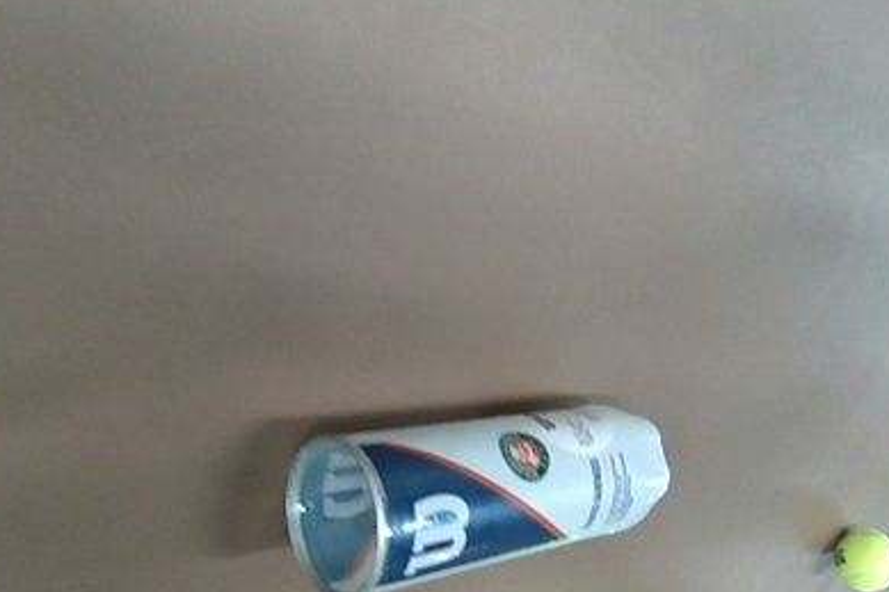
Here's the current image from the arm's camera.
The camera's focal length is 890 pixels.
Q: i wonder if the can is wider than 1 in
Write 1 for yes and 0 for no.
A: 1
